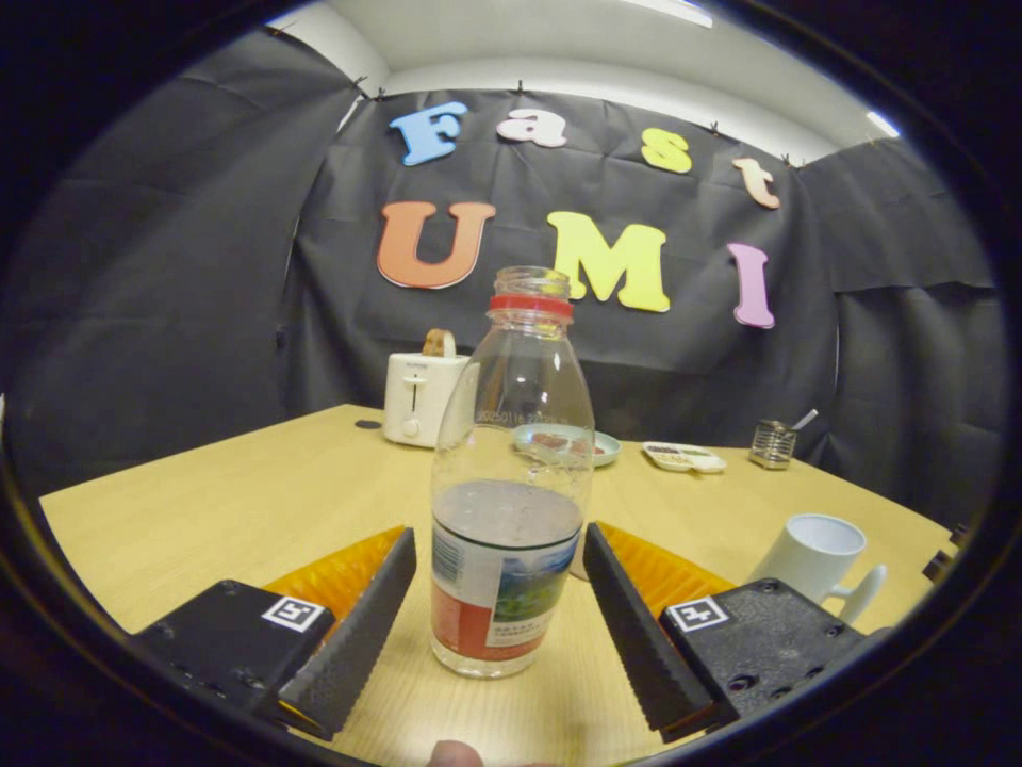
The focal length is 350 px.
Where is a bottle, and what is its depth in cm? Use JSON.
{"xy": [509, 478], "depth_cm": 11.3}
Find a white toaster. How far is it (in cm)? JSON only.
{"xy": [421, 395], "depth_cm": 54.1}
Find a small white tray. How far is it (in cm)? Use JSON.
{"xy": [683, 457], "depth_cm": 57.3}
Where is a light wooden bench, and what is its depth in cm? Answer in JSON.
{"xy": [233, 510], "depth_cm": 24.4}
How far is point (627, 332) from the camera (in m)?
0.827
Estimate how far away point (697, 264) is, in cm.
82.3
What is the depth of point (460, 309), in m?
0.833
